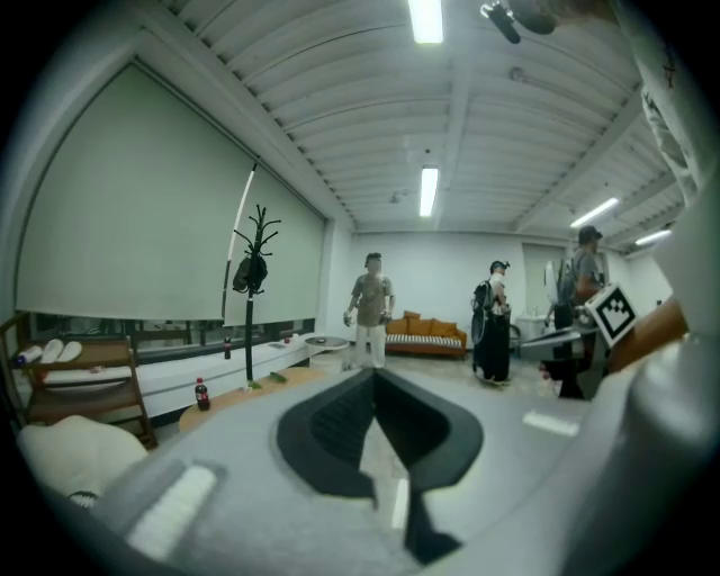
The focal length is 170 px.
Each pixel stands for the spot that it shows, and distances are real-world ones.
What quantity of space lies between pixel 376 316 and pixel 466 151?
2401mm

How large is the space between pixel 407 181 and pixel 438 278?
82.11 inches

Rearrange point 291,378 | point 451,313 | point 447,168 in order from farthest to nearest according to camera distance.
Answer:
1. point 451,313
2. point 447,168
3. point 291,378

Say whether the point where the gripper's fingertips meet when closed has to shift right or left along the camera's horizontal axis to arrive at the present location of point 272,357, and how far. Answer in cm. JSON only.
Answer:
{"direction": "left", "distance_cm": 112.5}

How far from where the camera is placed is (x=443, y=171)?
1.898 meters

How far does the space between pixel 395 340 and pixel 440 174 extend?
2815mm

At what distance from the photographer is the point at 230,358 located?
4.124ft

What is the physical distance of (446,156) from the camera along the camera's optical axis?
5.504 ft

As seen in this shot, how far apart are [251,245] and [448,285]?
3.520m

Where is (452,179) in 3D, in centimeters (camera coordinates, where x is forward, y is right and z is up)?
(220.8, 125.9, 154.9)

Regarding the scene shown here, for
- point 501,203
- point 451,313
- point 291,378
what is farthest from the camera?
point 451,313

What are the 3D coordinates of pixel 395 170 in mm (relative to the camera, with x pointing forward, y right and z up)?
(2194, 370, 1607)

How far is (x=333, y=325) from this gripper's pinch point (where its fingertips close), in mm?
3282

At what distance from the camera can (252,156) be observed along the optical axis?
1.439 meters

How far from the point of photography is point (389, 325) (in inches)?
137.01

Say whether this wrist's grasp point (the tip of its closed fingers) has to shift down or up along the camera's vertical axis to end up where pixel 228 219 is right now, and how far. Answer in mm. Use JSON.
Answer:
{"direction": "up", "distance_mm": 663}

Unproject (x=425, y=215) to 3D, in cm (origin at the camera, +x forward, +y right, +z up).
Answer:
(270.9, 95.1, 112.1)

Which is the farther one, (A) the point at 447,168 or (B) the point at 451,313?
(B) the point at 451,313

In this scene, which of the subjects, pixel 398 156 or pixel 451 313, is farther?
pixel 451 313

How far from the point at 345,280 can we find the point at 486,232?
335.3 cm

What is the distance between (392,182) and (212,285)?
2.720 m

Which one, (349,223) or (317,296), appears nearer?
(317,296)

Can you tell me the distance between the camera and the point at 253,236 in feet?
5.467

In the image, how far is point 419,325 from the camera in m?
3.359

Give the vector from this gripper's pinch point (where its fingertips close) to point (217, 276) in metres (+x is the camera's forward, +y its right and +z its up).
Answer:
(1.175, -1.436, 0.101)

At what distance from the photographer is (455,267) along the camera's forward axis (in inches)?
137.51

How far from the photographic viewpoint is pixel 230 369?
1.185m
